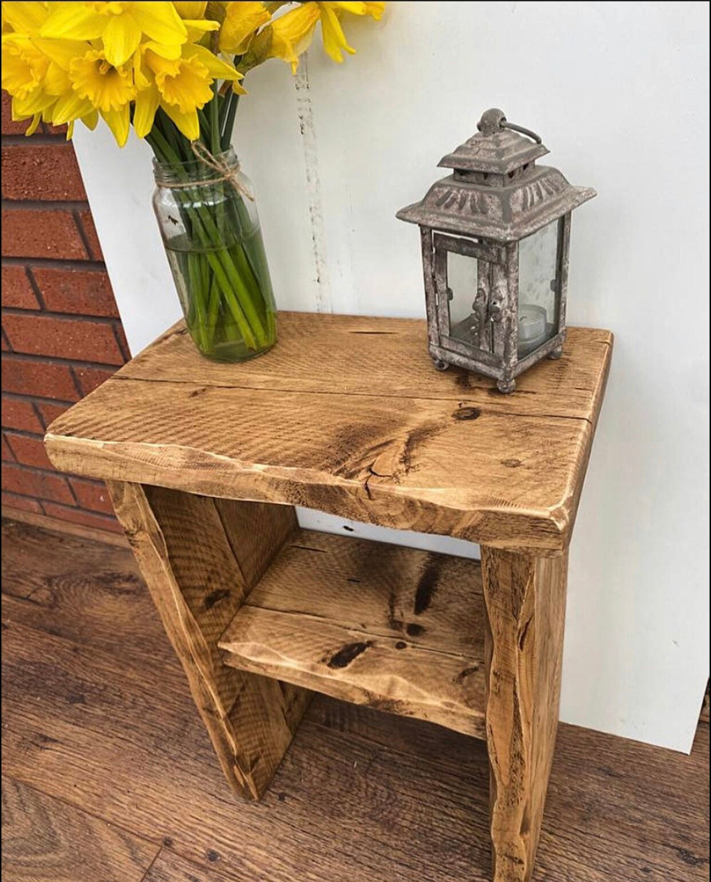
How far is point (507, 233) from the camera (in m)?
0.722
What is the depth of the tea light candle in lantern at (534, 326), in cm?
77.4
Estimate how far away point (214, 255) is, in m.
0.822
